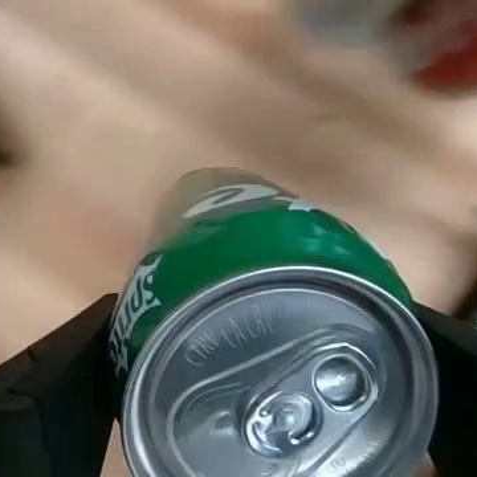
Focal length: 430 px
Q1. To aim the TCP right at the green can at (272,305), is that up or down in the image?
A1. up

